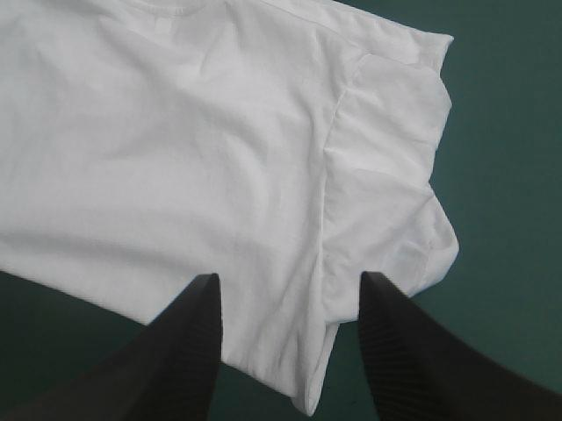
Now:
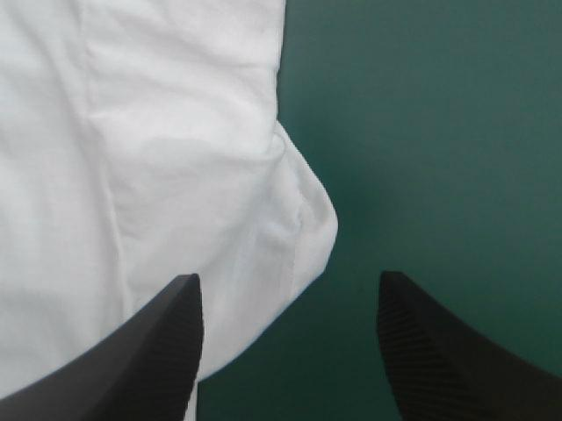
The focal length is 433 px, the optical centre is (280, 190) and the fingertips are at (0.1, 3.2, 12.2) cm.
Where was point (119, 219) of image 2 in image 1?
[326, 208]
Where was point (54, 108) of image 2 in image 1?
[303, 141]
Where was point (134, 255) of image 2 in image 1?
[329, 231]
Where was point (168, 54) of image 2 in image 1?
[378, 126]
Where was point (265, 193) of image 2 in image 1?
[411, 221]
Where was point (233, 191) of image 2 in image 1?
[400, 207]
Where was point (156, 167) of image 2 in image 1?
[360, 182]
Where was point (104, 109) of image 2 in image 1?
[334, 146]
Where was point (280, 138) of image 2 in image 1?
[431, 187]
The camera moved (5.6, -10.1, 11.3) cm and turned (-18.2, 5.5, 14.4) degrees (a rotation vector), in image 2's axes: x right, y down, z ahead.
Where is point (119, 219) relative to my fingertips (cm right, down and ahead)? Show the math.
In image 1: (326, 208)
Lens distortion: small
With the camera's turn undone = (326, 208) rotated by (18.2, -5.5, -14.4) degrees = (271, 62)
Shift in y = 62 - 219 = -157 px
Pixels from centre = 62 - 190 = -128 px
Depth = (focal length * move down - pixels from centre * move ahead) / shift = (433 * (-10.1) - (-128) * 11.3) / (-157) = (-4373.3 - (-1446.4)) / (-157) = -2926.9 / (-157) = 18.6 cm
Right of the camera = (x - centre x) * depth / focal length = (119 - 280) * 18.6 / 433 = -6.9 cm
Down from the camera = (y - centre y) * depth / focal length = (219 - 190) * 18.6 / 433 = 1.2 cm
From the fingertips = (right, down, depth) - fingertips = (-6.9, 1.2, 18.6) - (0.1, 3.2, 12.2) = (-7.0, -2.0, 6.4) cm
Would the fingertips close on that exact spot? no
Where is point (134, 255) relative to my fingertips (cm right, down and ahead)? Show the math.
In image 1: (329, 231)
Lens distortion: small
With the camera's turn undone = (329, 231) rotated by (18.2, -5.5, -14.4) degrees = (279, 85)
Shift in y = 85 - 255 = -170 px
Pixels from centre = 85 - 190 = -105 px
Depth = (focal length * move down - pixels from centre * move ahead) / shift = (433 * (-10.1) - (-105) * 11.3) / (-170) = (-4373.3 - (-1186.5)) / (-170) = -3186.8 / (-170) = 18.7 cm
Right of the camera = (x - centre x) * depth / focal length = (134 - 280) * 18.7 / 433 = -6.3 cm
Down from the camera = (y - centre y) * depth / focal length = (255 - 190) * 18.7 / 433 = 2.8 cm
From the fingertips = (right, down, depth) - fingertips = (-6.3, 2.8, 18.7) - (0.1, 3.2, 12.2) = (-6.4, -0.4, 6.5) cm
Would the fingertips close on that exact spot? no
